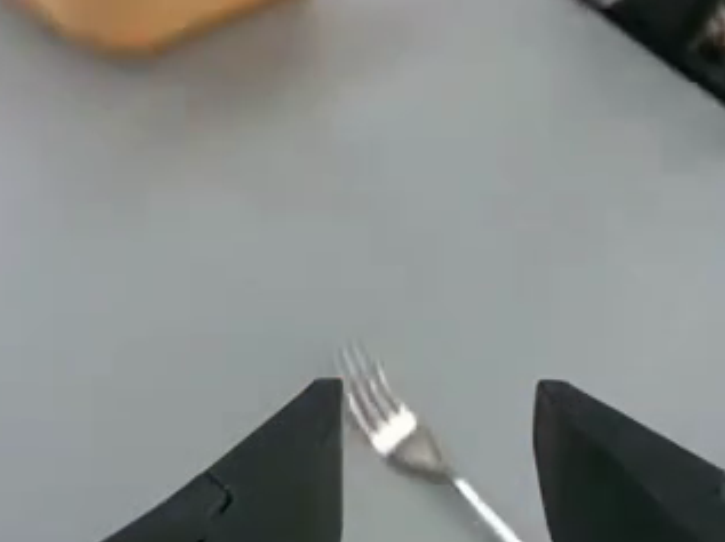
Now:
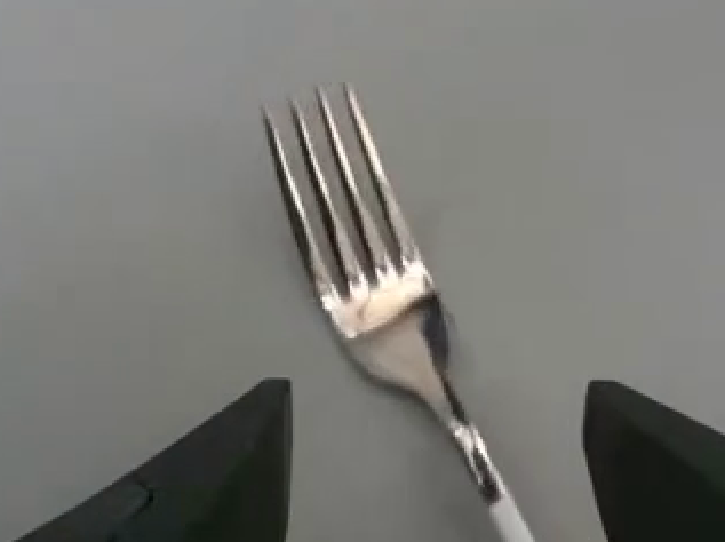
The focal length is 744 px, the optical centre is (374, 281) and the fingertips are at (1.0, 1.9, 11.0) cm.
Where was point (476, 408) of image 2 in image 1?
[463, 472]
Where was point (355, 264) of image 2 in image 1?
[383, 420]
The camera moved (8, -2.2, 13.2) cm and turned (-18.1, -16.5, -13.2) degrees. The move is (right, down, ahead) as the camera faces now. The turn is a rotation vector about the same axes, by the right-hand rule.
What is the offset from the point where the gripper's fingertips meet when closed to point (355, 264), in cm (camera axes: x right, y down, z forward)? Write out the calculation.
Match in image 1: (383, 420)
Lens distortion: small
With the camera's turn undone = (383, 420) rotated by (18.1, 16.5, 13.2) degrees = (597, 208)
Disparity in x = 597 - 355 = 242 px
Pixels from centre = 597 - 374 = 223 px
Depth = (focal length * move right - pixels from centre * move ahead) / disparity = (744 * 8 - 223 * 13.2) / 242 = (5952 - 2943.6) / 242 = 3008.4 / 242 = 12.4 cm
Right of the camera = (x - centre x) * depth / focal length = (355 - 374) * 12.4 / 744 = -0.3 cm
Down from the camera = (y - centre y) * depth / focal length = (264 - 281) * 12.4 / 744 = -0.3 cm
From the fingertips = (right, down, depth) - fingertips = (-0.3, -0.3, 12.4) - (1.0, 1.9, 11.0) = (-1.3, -2.2, 1.4) cm
Between the fingers? no
